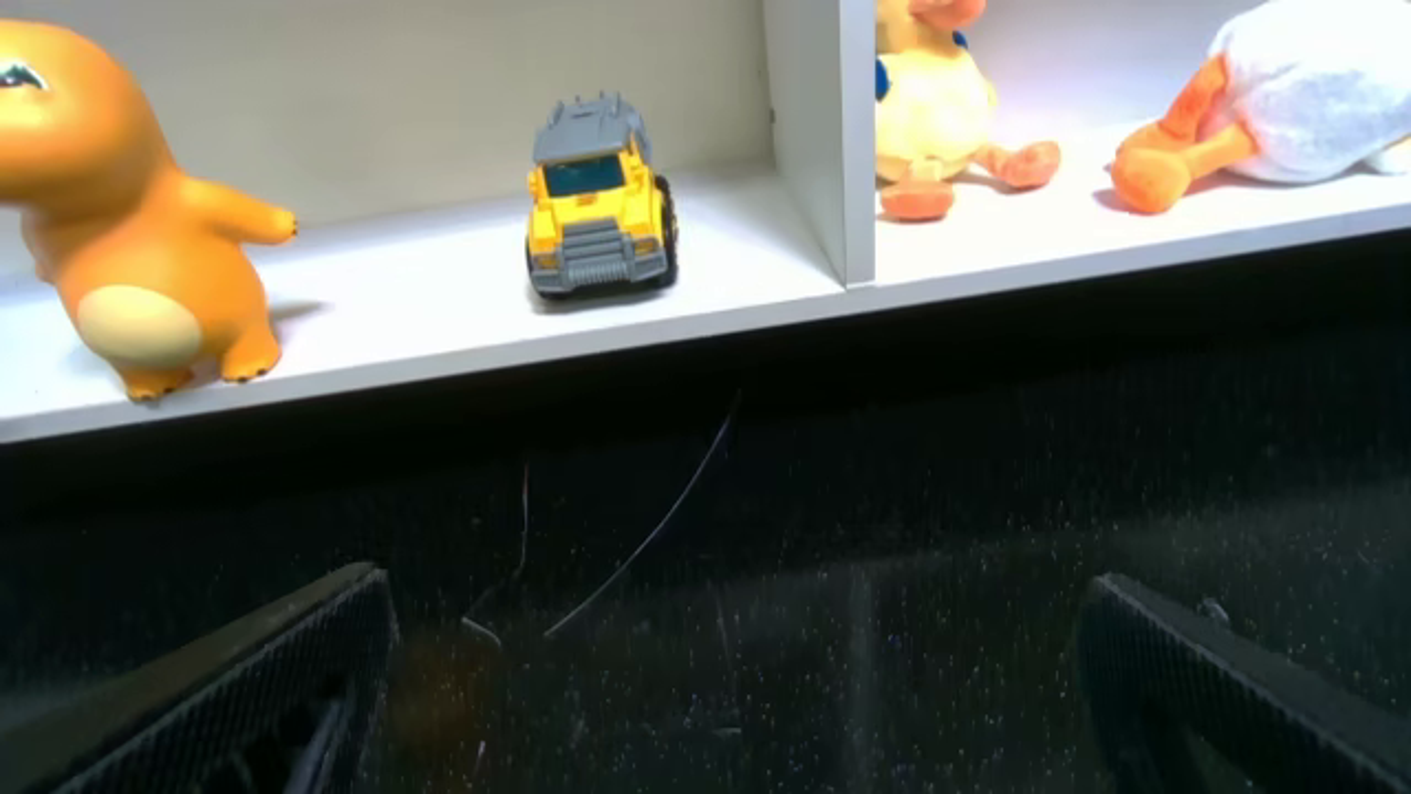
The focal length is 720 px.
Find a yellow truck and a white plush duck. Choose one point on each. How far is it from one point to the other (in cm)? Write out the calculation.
Yellow truck: at (600, 241), depth: about 29.0 cm
White plush duck: at (1290, 111), depth: about 28.6 cm
Difference across the image: about 28.3 cm
Depth difference = 29.0 - 28.6 = 0.4 cm
Distance = sqrt(difference across the image^2 + depth difference^2) = sqrt(28.3^2 + 0.4^2) = 28.3 cm
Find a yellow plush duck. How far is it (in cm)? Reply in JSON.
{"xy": [933, 87], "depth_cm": 34.0}
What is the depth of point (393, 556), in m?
0.34
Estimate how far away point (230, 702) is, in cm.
7.3
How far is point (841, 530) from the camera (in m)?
0.32
